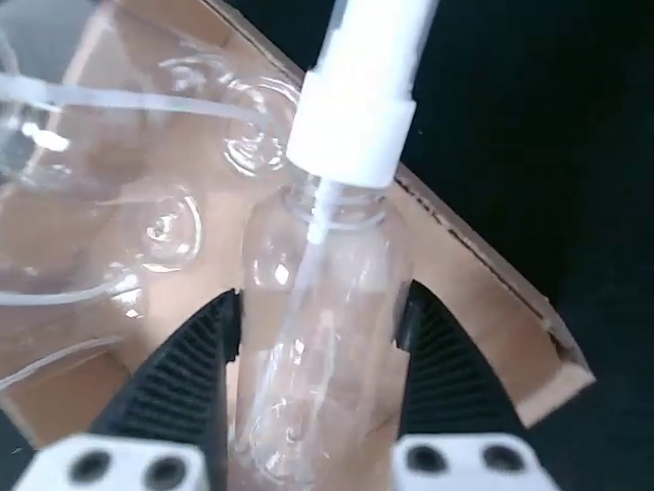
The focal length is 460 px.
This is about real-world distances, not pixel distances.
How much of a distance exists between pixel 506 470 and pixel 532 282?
0.086m

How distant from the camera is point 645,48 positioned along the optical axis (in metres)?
0.128

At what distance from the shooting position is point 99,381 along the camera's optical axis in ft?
0.638

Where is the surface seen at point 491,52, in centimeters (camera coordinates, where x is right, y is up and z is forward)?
(5.2, 5.7, 14.3)

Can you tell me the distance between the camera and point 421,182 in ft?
0.506

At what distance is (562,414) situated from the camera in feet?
0.505

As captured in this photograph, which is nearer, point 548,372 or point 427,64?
point 548,372

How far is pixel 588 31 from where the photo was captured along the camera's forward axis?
0.133 m

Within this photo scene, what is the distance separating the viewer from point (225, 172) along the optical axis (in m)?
0.174

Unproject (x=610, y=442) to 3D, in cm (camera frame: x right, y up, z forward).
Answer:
(9.4, -6.6, 15.0)

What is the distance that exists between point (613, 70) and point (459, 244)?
66mm

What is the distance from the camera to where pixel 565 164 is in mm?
141

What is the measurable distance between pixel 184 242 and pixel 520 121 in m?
0.129

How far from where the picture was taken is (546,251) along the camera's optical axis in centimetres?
14.6

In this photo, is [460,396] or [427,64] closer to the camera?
[460,396]

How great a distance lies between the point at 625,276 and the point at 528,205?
0.035 meters

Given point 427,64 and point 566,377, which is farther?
point 427,64
